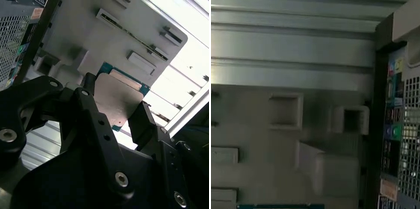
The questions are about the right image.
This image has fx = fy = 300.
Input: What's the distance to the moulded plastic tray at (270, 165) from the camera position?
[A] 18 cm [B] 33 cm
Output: B
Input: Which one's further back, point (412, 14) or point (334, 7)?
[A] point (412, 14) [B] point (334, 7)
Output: B
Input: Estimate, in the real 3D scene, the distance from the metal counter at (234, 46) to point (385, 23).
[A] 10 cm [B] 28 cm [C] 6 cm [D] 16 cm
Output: D
